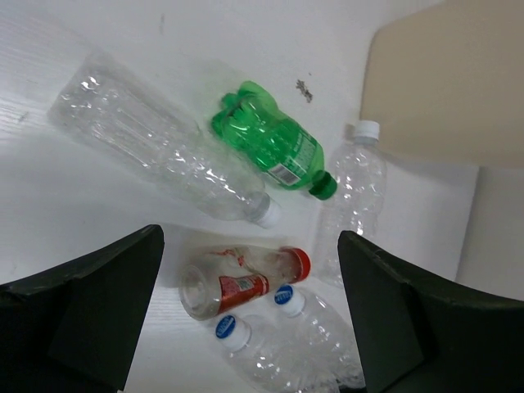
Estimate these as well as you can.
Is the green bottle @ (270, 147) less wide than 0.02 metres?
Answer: No.
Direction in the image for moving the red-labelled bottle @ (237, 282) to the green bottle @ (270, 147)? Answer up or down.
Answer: up
